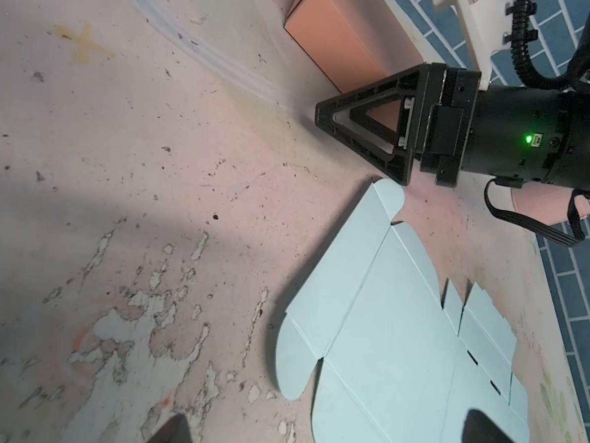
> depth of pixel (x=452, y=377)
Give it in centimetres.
30.8cm
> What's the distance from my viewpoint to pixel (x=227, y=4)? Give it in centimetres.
25.3cm
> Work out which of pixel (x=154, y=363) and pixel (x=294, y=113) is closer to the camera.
pixel (x=154, y=363)
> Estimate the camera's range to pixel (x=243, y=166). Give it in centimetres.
21.8cm
